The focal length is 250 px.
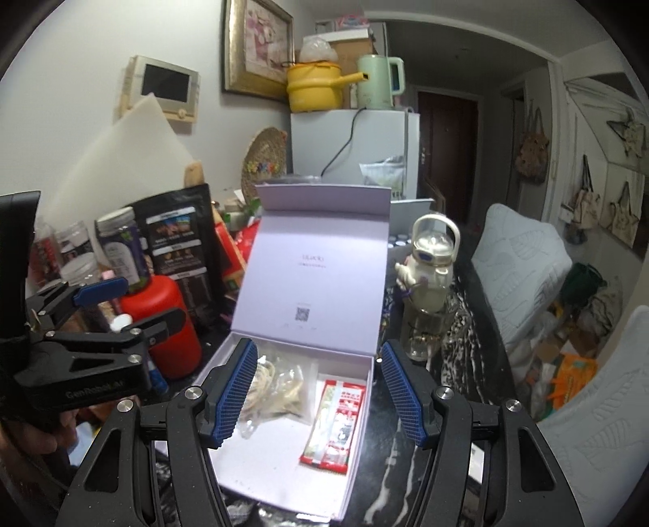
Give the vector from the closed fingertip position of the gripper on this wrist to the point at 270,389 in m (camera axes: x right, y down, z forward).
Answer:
(-0.066, 0.114, 0.176)

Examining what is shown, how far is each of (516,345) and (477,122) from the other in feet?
11.77

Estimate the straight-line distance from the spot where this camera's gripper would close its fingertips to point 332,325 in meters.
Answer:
0.22

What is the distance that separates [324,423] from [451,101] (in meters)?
3.97

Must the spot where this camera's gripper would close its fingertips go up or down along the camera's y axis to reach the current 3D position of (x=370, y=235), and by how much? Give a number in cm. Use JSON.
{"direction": "up", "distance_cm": 10.1}

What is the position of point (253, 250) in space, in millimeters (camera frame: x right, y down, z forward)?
(-112, -44, 413)

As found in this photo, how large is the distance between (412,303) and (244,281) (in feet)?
0.87

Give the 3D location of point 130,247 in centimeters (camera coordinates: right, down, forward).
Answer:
(-25.5, -3.9, 26.6)

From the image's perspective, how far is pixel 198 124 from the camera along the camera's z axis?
538mm

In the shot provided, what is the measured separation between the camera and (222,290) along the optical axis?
427 mm

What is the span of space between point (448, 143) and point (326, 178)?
10.098ft

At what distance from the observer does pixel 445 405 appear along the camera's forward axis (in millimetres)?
70

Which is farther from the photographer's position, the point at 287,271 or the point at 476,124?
the point at 476,124

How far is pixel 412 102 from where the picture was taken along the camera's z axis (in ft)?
9.15

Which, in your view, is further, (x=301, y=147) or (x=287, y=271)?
(x=301, y=147)

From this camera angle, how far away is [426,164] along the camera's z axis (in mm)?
3202

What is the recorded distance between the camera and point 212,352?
1.328 ft

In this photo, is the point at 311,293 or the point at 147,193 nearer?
the point at 311,293

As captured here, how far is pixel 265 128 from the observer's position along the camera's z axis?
0.54 m

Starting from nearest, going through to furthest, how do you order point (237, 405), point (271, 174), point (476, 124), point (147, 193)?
point (237, 405) → point (147, 193) → point (271, 174) → point (476, 124)

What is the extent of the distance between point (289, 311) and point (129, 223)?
266 mm

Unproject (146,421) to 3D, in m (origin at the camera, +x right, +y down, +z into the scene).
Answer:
(-0.061, 0.051, 0.061)

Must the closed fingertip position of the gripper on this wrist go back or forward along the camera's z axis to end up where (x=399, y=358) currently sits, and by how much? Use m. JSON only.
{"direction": "back", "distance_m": 0.027}

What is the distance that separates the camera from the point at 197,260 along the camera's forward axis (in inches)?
14.89

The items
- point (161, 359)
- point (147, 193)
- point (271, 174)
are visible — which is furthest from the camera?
point (271, 174)

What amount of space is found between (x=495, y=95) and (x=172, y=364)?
3.83 m

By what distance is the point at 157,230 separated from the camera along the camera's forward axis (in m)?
0.34
